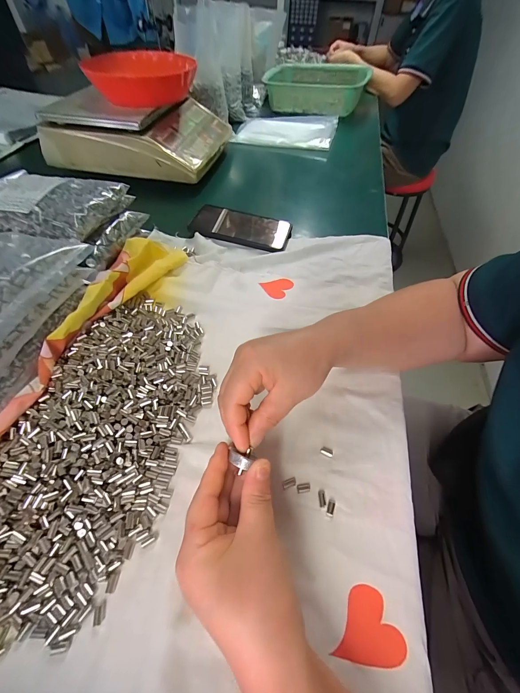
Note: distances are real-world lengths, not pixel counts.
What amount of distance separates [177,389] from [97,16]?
2.064 meters

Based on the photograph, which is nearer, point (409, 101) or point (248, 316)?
point (248, 316)

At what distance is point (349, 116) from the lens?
2.737 feet

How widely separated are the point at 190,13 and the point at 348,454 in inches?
34.76

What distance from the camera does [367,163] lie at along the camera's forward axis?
3.057ft

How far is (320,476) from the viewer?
261 mm

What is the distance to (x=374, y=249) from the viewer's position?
46.4 centimetres

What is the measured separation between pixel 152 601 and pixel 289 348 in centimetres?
20.8

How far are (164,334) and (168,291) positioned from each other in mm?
79

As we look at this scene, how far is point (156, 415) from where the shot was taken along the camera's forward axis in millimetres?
283

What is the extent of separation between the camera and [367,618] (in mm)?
204

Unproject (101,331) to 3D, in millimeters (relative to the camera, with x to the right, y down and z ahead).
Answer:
(-185, -17, 337)

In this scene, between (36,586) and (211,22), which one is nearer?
(36,586)

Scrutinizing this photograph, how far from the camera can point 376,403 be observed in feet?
0.986

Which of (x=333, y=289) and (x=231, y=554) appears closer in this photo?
(x=231, y=554)

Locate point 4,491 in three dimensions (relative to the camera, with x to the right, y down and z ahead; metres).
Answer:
(-0.204, 0.116, 0.231)

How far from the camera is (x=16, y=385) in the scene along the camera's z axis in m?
0.281

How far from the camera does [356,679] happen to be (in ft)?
0.608

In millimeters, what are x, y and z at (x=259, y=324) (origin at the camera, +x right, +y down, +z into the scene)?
(0, -27, 367)

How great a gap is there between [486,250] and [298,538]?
2099 mm

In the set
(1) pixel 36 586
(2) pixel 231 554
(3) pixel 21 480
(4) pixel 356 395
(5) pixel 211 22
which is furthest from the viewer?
(5) pixel 211 22

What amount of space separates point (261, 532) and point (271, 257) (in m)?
0.362

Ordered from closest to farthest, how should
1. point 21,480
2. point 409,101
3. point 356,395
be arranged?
1. point 21,480
2. point 356,395
3. point 409,101
